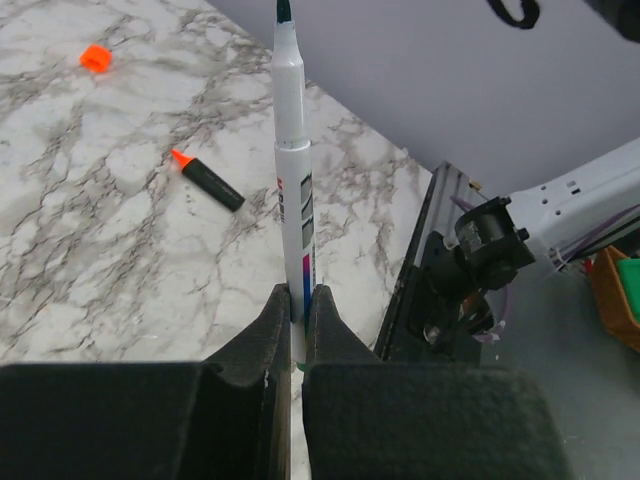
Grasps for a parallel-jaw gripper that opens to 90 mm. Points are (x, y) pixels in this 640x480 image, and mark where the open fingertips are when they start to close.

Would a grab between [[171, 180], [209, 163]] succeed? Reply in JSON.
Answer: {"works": true}

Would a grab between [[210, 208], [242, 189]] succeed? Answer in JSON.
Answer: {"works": true}

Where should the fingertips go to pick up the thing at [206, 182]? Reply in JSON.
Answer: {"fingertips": [[188, 197], [218, 167]]}

